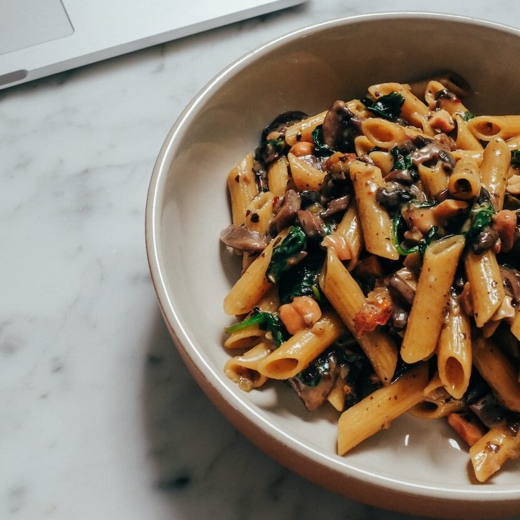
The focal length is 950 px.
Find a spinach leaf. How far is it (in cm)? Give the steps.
Location: (263, 324)
Opposite edges: (227, 327), (284, 328)
Size in the image = √((284 - 227)² + (328 - 327)²) = 57 px
Real size ≈ 2.1 cm
Depth = focal length × real size / size in the image = 950 × 2.1 / 57 = 35.0 cm
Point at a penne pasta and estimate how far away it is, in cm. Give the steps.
Location: (348, 310)
Opposite edges: (327, 251), (392, 376)
Size in the image = √((392 - 327)² + (376 - 251)²) = 141 px
Real size ≈ 5.0 cm
Depth = focal length × real size / size in the image = 950 × 5.0 / 141 = 33.7 cm
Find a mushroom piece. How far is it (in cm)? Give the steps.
Location: (316, 381)
Opposite edges: (302, 401), (334, 354)
Size in the image = √((334 - 302)² + (401 - 354)²) = 57 px
Real size ≈ 2.0 cm
Depth = focal length × real size / size in the image = 950 × 2.0 / 57 = 33.3 cm
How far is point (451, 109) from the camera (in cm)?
40.1
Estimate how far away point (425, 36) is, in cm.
39.9
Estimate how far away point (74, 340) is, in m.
0.389
